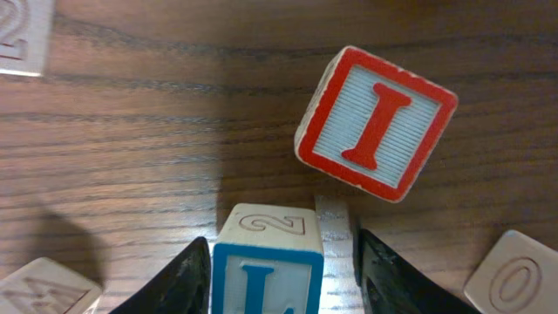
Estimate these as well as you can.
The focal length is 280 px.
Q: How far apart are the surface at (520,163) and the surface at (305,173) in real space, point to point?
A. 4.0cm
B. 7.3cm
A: B. 7.3cm
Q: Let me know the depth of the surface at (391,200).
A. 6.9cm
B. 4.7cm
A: A. 6.9cm
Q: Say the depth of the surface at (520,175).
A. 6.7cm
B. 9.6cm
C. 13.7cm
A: B. 9.6cm
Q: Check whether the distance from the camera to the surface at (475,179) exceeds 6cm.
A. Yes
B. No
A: A. Yes
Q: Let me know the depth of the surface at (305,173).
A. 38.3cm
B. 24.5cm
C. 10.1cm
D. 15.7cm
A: C. 10.1cm
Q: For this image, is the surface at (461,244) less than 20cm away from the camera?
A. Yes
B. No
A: A. Yes
